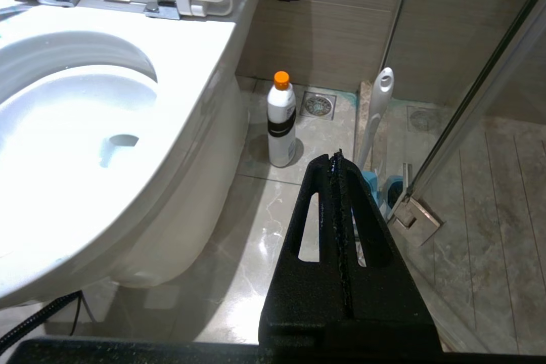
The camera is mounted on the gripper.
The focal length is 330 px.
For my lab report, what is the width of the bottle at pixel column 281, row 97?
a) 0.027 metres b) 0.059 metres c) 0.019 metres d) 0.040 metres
b
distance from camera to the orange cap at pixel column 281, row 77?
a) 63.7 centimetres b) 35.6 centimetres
a
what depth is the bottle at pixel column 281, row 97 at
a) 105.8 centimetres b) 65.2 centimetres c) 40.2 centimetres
b
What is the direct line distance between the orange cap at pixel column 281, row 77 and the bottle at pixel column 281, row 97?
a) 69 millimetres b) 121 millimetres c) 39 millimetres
c
